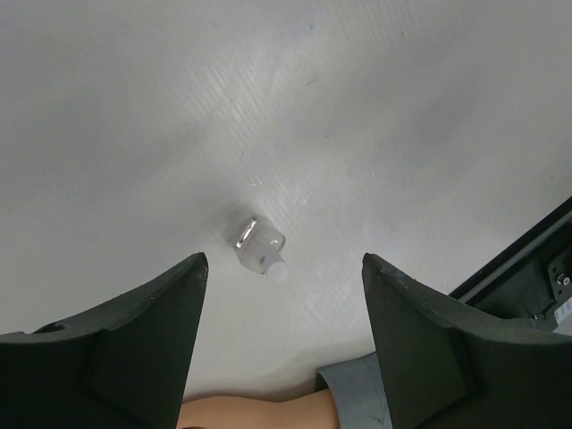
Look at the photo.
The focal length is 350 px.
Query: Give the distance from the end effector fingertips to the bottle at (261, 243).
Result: About 0.104 m.
